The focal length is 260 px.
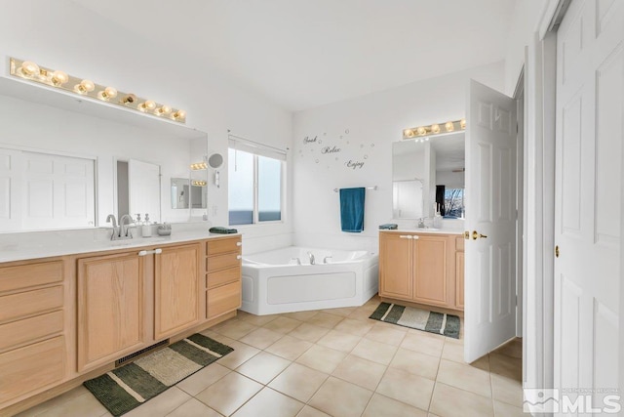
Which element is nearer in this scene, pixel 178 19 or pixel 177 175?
pixel 178 19

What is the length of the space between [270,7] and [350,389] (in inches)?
110

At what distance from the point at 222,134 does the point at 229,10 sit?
1.37 metres

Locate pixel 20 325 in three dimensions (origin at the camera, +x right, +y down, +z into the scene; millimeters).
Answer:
(-1555, 625, 1402)

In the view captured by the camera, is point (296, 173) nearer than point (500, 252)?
No

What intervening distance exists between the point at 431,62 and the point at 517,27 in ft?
3.14

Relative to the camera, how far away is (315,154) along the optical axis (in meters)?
4.11

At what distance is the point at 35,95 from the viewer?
1837mm

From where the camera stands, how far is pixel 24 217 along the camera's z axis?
5.75 ft

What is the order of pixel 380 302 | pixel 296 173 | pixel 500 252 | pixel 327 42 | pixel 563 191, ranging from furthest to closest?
pixel 296 173
pixel 380 302
pixel 327 42
pixel 500 252
pixel 563 191

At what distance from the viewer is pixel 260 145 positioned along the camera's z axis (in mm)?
3760

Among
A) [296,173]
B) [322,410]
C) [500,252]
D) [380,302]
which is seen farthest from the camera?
[296,173]

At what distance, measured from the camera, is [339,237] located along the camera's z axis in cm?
391

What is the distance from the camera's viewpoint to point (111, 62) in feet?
7.34

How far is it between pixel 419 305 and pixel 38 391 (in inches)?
123

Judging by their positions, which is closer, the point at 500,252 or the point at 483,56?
the point at 500,252

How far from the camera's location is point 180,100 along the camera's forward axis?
109 inches

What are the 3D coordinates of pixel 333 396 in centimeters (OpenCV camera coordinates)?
(13, 113, 158)

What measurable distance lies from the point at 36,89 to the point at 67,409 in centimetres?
207

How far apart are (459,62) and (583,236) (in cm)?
262

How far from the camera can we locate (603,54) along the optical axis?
0.83 m

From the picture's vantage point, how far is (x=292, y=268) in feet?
9.29

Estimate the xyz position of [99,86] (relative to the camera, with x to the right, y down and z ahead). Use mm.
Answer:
(-1734, -996, 2146)
